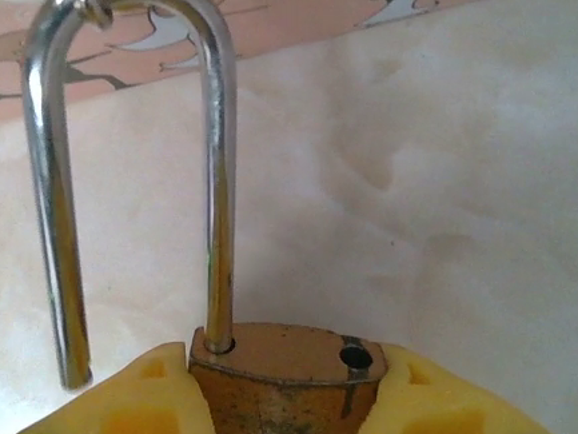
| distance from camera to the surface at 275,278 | 10 cm |
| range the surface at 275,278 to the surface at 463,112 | 5 cm |
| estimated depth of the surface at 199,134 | 10 cm |
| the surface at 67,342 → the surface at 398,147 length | 7 cm |
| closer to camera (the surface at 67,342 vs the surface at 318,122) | the surface at 67,342 |
